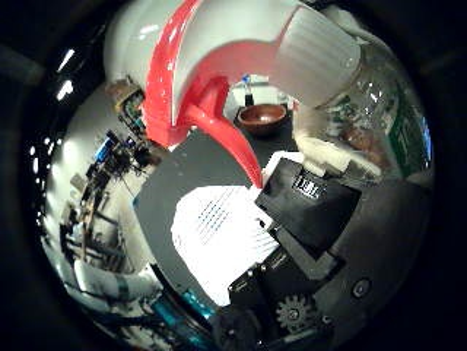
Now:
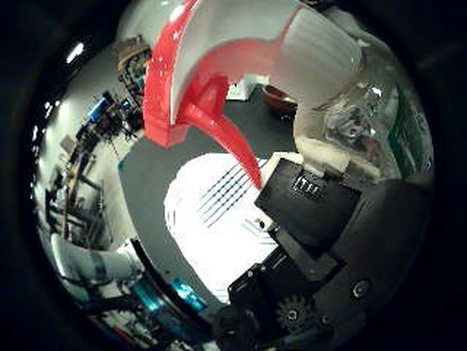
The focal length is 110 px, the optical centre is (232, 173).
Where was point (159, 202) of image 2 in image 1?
[170, 229]
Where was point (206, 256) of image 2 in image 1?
[206, 268]
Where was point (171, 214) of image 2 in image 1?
[178, 237]
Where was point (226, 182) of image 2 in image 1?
[213, 208]
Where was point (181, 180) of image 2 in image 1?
[181, 211]
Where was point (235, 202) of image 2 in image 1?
[223, 223]
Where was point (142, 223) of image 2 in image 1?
[158, 247]
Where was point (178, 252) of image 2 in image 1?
[187, 267]
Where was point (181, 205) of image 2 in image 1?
[184, 230]
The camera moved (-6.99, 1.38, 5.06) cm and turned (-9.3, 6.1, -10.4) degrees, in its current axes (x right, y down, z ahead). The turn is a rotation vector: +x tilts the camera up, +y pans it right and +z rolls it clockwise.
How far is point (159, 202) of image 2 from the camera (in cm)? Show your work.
Match in image 1: (170, 229)
Lens distortion: too large to triangulate
Depth by eye: about 25.6 cm
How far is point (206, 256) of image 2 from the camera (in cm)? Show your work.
Match in image 1: (206, 268)
Lens distortion: too large to triangulate
Depth by eye: about 16.9 cm
